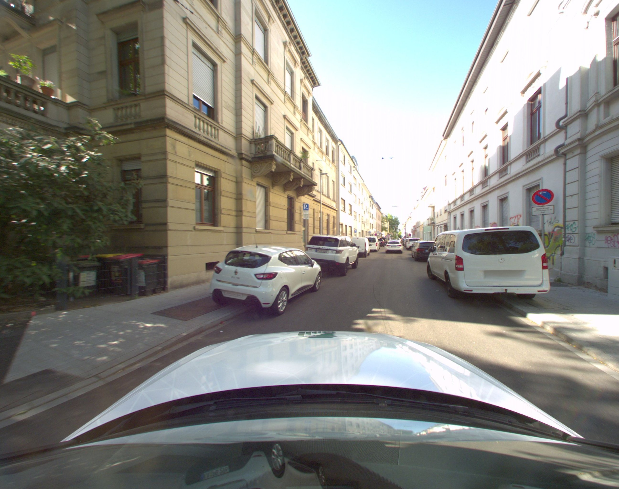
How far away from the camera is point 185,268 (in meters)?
7.09

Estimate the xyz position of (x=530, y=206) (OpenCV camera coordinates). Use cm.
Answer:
(945, -157, 1009)

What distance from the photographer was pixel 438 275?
8.05 meters

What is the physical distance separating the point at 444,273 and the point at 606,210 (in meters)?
4.51

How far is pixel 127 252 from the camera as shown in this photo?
7.07 m

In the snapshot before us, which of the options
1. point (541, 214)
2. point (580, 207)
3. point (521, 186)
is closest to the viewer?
point (580, 207)

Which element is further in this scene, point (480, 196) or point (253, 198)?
point (480, 196)

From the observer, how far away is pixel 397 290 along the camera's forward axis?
23.5ft

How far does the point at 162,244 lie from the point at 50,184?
2.75 m

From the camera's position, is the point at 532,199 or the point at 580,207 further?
the point at 532,199

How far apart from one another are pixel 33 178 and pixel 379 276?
408 inches

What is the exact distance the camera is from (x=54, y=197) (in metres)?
4.62

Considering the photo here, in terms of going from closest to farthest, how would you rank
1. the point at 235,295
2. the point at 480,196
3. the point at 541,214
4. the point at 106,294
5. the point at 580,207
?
the point at 235,295, the point at 106,294, the point at 580,207, the point at 541,214, the point at 480,196

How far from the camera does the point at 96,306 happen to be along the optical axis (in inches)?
198

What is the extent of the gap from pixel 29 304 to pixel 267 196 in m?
8.32

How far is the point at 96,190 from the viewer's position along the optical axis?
15.7ft

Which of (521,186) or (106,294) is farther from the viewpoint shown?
(521,186)

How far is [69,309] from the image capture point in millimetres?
4825

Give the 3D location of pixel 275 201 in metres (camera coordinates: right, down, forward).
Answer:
(-1.98, -2.12, 11.90)

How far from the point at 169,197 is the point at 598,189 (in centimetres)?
1210

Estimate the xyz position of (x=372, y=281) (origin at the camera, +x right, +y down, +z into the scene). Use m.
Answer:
(2.20, 1.43, 8.68)

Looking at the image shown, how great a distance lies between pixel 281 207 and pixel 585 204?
1141cm

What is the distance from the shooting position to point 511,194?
11.4 m
